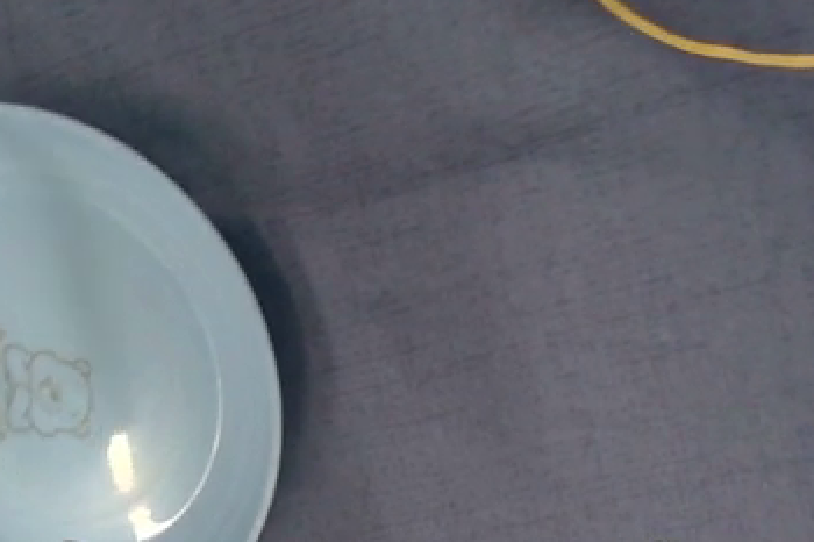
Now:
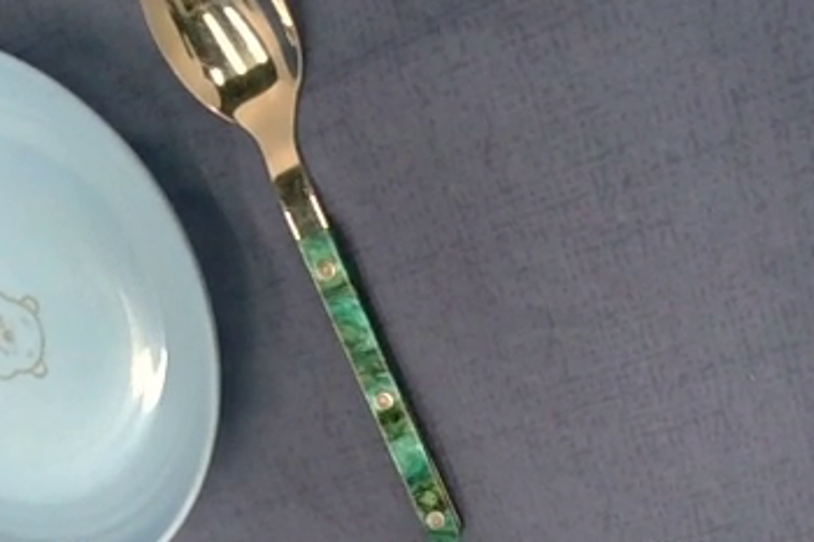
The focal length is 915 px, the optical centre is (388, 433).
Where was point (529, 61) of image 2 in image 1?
[595, 194]
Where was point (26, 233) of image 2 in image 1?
[90, 300]
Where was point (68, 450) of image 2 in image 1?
[102, 509]
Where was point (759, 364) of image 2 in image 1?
[773, 475]
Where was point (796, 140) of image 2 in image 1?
out of view
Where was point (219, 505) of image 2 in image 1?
out of view
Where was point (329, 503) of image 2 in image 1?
out of view
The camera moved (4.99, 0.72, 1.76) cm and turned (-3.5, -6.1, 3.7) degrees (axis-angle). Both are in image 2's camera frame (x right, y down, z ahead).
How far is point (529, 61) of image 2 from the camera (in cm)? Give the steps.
In image 1: (595, 194)
Lens distortion: small
With the camera's turn undone = (595, 194) rotated by (3.5, 6.1, -3.7) degrees = (687, 108)
Parallax in x = 687 − 529 = 158 px
Pixels from centre = 687 − 388 = 299 px
Depth = (focal length × move right − pixels from centre × move ahead) ÷ parallax = (915 × 4.99 − 299 × 1.76) ÷ 158 = (4565.85 − 526.24) ÷ 158 = 4039.61 ÷ 158 = 25.6 cm
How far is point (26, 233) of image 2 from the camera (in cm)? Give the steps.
In image 1: (90, 300)
Lens distortion: small
With the camera's turn undone = (90, 300) rotated by (3.5, 6.1, -3.7) degrees = (183, 263)
Parallax in x = 183 − 26 = 157 px
Pixels from centre = 183 − 388 = -205 px
Depth = (focal length × move right − pixels from centre × move ahead) ÷ parallax = (915 × 4.99 − (-205) × 1.76) ÷ 157 = (4565.85 − (-360.8)) ÷ 157 = 4926.65 ÷ 157 = 31.4 cm
